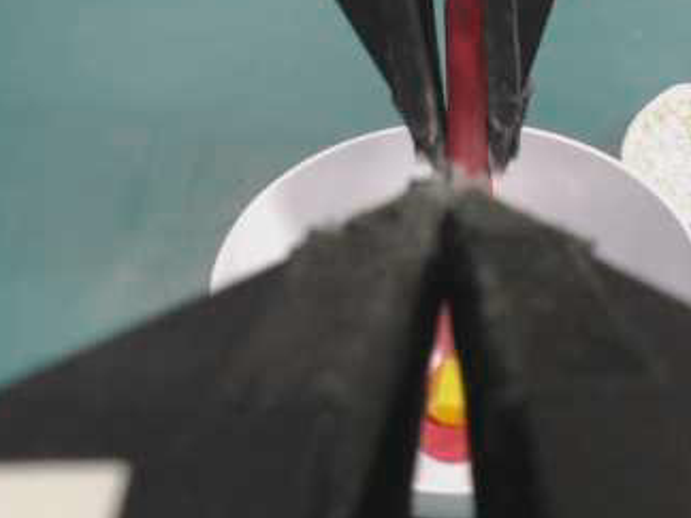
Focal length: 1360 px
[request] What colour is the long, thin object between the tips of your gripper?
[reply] The long, thin object is red.
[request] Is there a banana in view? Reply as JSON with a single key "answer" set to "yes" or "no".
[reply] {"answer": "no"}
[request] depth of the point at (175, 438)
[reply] 6.2 cm
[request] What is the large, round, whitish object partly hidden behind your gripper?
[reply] a plate or shallow bowl
